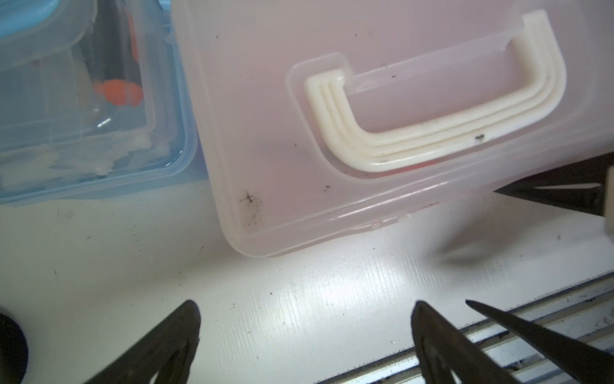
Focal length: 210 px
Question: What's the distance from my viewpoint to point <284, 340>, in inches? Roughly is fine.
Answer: 8 inches

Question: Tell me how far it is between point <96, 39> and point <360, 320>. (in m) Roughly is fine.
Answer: 0.28 meters

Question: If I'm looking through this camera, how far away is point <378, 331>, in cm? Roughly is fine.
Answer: 22 centimeters

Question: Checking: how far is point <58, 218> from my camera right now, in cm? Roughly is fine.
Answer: 22 centimeters

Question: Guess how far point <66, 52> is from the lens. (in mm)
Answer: 124 millimeters

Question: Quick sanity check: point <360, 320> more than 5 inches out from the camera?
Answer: yes

